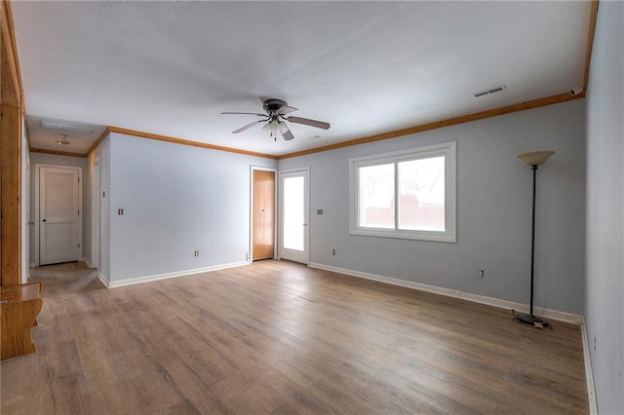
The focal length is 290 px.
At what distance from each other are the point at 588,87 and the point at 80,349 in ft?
17.5

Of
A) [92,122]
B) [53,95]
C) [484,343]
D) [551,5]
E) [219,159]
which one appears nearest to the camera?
[551,5]

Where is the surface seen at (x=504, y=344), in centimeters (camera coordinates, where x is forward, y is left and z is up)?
(274, -181, -129)

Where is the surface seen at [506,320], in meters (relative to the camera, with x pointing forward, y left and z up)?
(3.30, -2.20, -1.28)

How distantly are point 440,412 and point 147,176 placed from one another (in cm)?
515

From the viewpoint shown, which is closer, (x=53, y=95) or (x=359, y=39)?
(x=359, y=39)

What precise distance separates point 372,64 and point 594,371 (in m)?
2.81

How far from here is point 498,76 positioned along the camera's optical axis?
282 cm

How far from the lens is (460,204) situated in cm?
409

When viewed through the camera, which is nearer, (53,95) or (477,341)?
(477,341)

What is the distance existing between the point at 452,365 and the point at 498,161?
2.66m

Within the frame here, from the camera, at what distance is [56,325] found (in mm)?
3150

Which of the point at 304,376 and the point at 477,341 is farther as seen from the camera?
the point at 477,341

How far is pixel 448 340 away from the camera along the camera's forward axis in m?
2.82

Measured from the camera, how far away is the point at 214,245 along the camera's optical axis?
5.90m

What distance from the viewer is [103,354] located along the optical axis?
257 centimetres

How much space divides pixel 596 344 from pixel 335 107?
320cm

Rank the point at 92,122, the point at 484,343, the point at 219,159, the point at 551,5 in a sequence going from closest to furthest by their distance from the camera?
1. the point at 551,5
2. the point at 484,343
3. the point at 92,122
4. the point at 219,159

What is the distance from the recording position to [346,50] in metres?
2.34

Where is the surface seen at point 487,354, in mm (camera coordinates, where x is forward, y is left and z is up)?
(2564, -1539, -1290)

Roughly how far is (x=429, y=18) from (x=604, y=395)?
7.87ft

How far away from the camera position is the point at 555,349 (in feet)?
8.67

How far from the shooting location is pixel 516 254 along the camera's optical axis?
362cm
